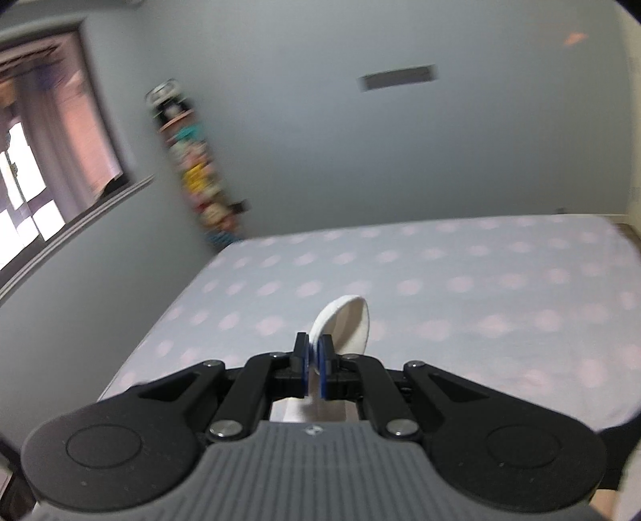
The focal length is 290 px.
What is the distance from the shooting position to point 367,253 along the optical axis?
1028 mm

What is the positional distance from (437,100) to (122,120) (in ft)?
6.524

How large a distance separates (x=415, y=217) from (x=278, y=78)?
48.56 inches

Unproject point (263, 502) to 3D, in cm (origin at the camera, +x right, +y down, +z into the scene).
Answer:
(-0.8, 3.7, 3.7)

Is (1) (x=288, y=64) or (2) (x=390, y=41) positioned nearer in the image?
(2) (x=390, y=41)

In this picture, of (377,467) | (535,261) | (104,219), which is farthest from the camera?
(104,219)

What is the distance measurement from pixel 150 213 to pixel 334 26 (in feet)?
5.468

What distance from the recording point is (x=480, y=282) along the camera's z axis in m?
0.747

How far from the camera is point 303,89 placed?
5.214 ft

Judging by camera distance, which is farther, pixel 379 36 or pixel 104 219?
pixel 104 219

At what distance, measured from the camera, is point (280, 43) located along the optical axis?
1.439m

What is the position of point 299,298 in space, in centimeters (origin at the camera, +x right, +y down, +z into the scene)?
(-4.4, 8.7, 92.4)

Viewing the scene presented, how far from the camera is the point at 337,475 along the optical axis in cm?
4.3

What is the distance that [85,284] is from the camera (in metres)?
1.341

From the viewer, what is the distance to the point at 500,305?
65.8cm

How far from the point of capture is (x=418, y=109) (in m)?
1.447

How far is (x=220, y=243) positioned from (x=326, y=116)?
1.243 meters

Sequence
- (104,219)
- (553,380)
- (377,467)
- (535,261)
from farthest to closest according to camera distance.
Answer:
(104,219)
(535,261)
(553,380)
(377,467)

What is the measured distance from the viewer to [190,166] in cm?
190.3

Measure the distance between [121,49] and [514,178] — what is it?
2803 millimetres

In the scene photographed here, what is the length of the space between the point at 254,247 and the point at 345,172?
83.2 cm

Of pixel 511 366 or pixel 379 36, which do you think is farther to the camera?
pixel 379 36

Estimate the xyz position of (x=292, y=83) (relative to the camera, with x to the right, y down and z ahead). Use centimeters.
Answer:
(-13.2, -114.7, 158.0)
